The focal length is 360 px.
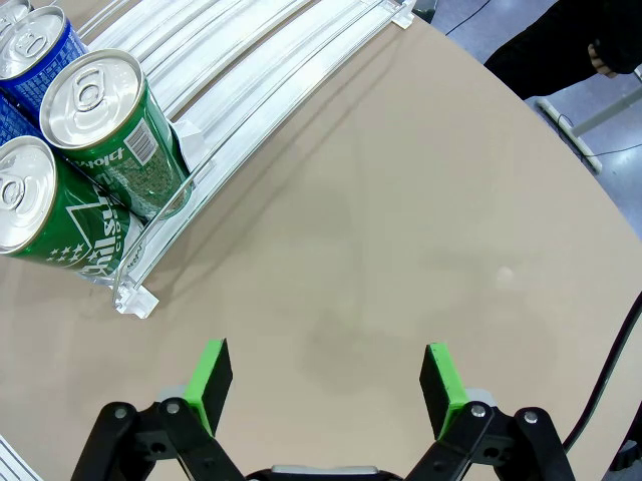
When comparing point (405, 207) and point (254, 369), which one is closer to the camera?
point (254, 369)

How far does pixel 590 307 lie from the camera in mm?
303

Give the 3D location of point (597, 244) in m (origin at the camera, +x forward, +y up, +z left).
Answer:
(0.317, 0.006, -0.306)

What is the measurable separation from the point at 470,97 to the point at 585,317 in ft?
0.836

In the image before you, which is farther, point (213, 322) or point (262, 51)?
point (262, 51)

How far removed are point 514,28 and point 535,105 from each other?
516 mm

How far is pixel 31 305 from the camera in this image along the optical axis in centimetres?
22.8

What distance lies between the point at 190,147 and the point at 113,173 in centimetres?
6.6

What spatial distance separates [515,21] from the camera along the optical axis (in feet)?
4.992

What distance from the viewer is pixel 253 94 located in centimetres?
27.6

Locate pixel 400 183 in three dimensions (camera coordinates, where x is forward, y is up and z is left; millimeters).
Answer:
(289, 54, -66)

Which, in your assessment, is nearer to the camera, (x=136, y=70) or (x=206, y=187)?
(x=136, y=70)

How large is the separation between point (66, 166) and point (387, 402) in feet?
0.858

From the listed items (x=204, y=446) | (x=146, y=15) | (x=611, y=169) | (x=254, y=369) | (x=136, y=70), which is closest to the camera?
(x=204, y=446)

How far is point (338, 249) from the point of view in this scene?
27.3 cm

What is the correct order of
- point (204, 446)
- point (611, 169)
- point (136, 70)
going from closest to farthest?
point (204, 446)
point (136, 70)
point (611, 169)

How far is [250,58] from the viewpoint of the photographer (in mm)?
281

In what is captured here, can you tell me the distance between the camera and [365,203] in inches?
11.08

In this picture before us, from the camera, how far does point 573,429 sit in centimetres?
28.1

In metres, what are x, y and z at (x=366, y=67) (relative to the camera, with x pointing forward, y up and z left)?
(0.302, 0.167, -0.043)

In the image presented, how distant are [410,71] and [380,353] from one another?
0.256m

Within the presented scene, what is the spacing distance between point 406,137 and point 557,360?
25.7cm

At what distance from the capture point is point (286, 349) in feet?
0.841
